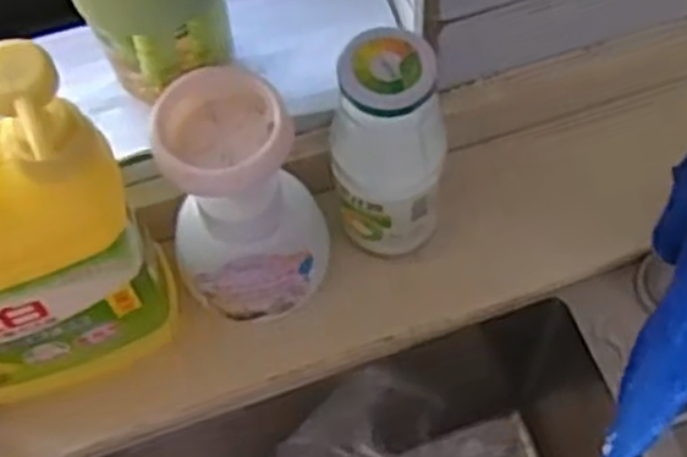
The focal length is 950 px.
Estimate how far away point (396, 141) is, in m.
0.500
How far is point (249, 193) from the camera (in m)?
0.474
